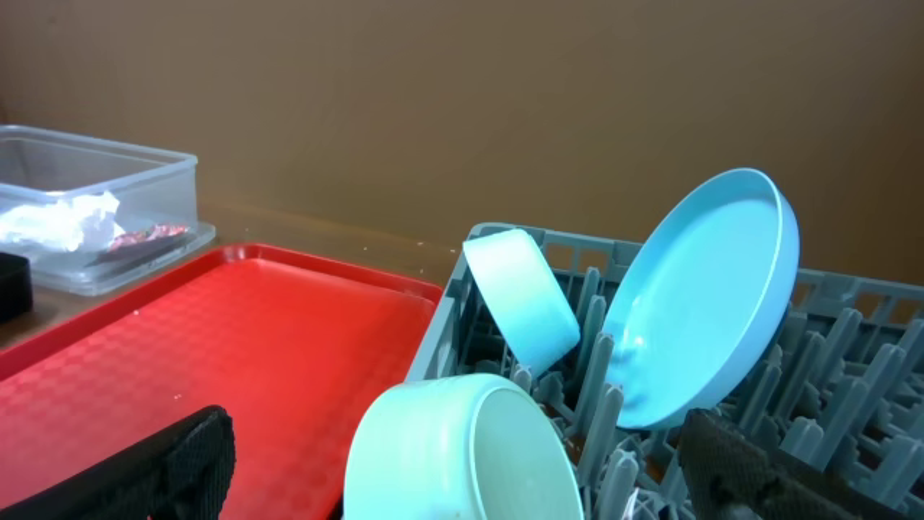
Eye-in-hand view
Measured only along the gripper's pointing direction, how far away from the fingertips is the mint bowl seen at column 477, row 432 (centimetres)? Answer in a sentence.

The forward offset of the mint bowl seen at column 477, row 432 from the gripper's fingertips along the gripper's pointing direction is 6.0 centimetres.

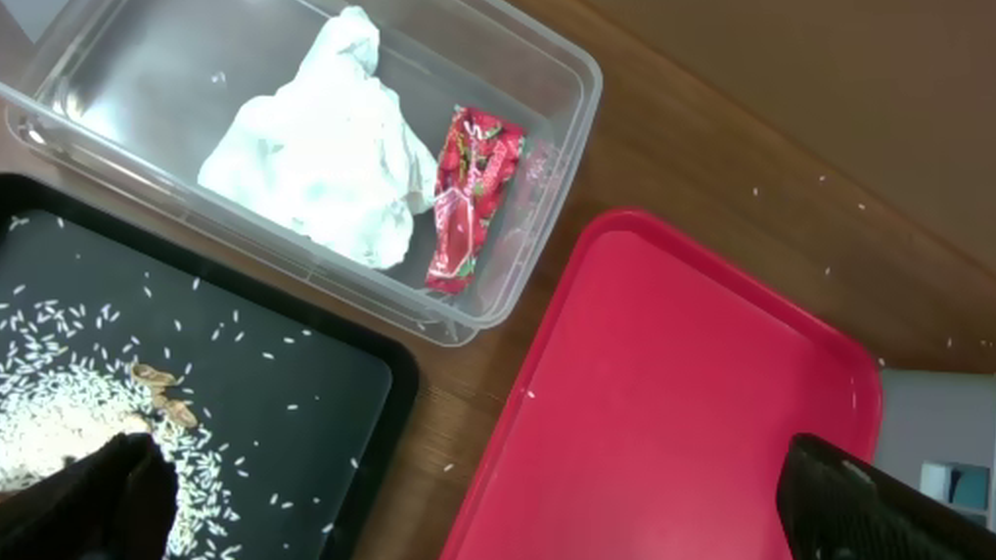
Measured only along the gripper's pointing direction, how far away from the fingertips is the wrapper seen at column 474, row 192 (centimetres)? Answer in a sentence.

The forward offset of the wrapper seen at column 474, row 192 from the gripper's fingertips along the gripper's pointing direction is 34.6 centimetres.

